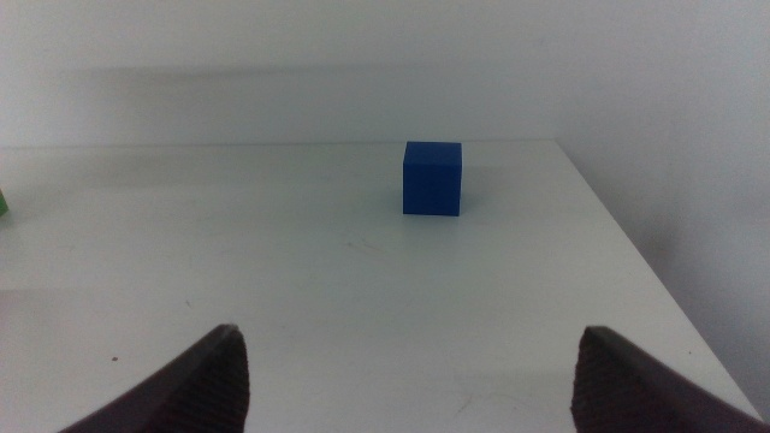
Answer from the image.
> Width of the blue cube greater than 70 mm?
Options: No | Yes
No
